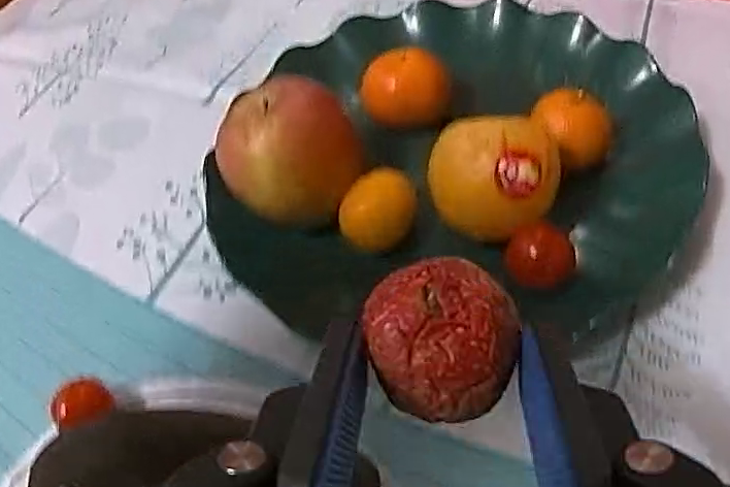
[request] If one were laid flat on top of the other, which could completely hide the other from above, the cherry tomato near x=539, y=261 or the red apple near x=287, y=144?
[reply] The red apple.
[request] If a camera held a short fixed distance away must tile images to capture a whole object, which of the cherry tomato near x=539, y=261 or the red apple would need more tiles?
[reply] The red apple.
[request] If the picture were rotated 90 degrees to the right, would the cherry tomato near x=539, y=261 sit below or above the red apple?
[reply] Below.
[request] If a wiper moved leftward across the whole photo, which would it pass later, the cherry tomato near x=539, y=261 or the red apple?
[reply] The red apple.
[request] If the left and right halves of the photo were swapped, would the part of the dark green wavy plate near x=631, y=214 end up in the right half?
[reply] No.
[request] Is there more horizontal room between the dark green wavy plate near x=631, y=214 and the right edge of the photo than between it and the left edge?
[reply] No.
